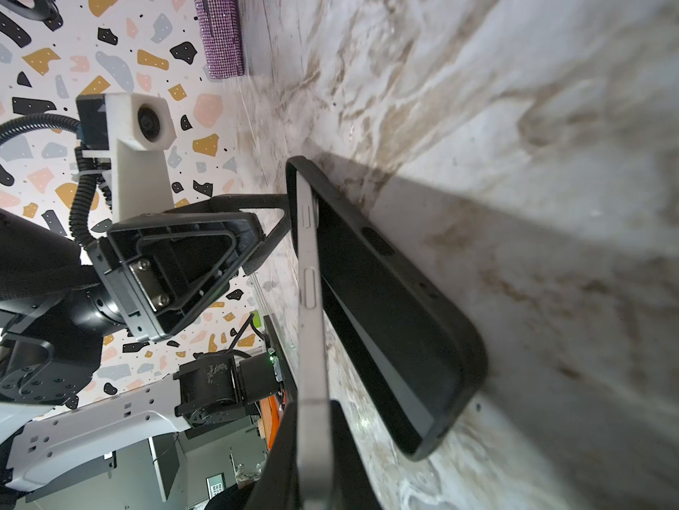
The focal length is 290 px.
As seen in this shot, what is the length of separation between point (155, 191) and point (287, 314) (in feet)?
0.664

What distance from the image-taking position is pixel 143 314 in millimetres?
154

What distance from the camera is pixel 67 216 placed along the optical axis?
51.0 centimetres

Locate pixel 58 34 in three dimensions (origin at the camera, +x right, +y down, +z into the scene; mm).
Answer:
(-449, -330, 415)

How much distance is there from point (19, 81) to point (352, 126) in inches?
25.02

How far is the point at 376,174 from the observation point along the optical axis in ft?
0.378

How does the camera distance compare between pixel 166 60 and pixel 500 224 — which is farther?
pixel 166 60

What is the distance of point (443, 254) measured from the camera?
9.2 cm

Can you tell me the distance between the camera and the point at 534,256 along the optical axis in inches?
2.65

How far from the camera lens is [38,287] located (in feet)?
0.541

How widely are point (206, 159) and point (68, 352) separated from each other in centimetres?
45.5

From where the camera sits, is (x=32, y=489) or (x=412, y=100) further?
(x=32, y=489)

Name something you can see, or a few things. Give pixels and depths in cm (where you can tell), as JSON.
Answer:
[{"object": "phone", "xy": [312, 283], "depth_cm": 9.4}, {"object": "case", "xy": [388, 309]}]

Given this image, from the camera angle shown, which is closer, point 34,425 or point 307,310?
point 307,310

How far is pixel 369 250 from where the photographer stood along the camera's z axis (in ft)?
0.356

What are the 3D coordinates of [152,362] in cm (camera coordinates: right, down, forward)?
(-48.6, 25.9, 69.9)

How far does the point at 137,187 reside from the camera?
17.7 cm

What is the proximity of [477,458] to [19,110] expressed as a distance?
72.4 cm
